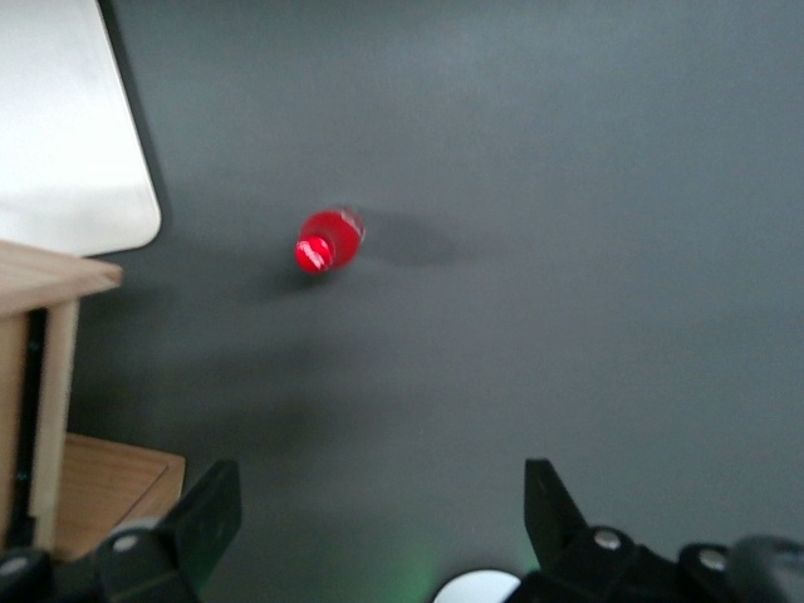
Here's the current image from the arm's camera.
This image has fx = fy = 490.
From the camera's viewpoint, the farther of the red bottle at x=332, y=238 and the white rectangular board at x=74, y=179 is the white rectangular board.
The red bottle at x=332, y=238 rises 0.159 meters from the tabletop.
